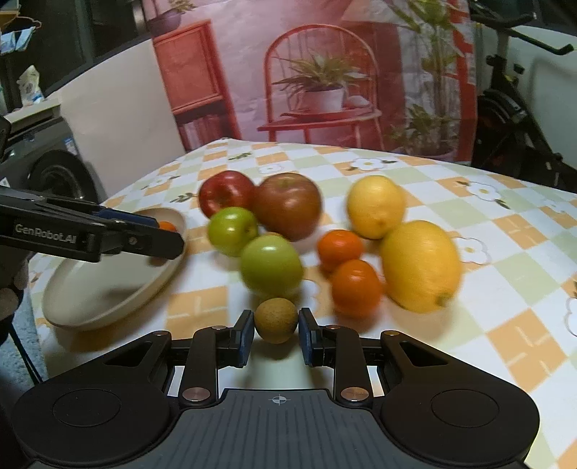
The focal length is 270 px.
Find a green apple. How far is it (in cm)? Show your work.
Location: (233, 227)
Edges: (215, 247), (248, 210)
Apparent size = √((248 - 215)² + (247 - 210)²) = 50 px
Actual size ≈ 4.4 cm
Distance from the camera = focal length · actual size / apparent size = 270 · 4.4 / 50 = 23.8 cm
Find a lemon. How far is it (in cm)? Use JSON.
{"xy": [419, 256], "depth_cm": 14.1}
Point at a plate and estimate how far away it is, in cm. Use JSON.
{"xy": [85, 295], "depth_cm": 24.3}
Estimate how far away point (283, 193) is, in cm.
22.9
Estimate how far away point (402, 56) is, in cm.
71.7
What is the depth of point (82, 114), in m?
0.947
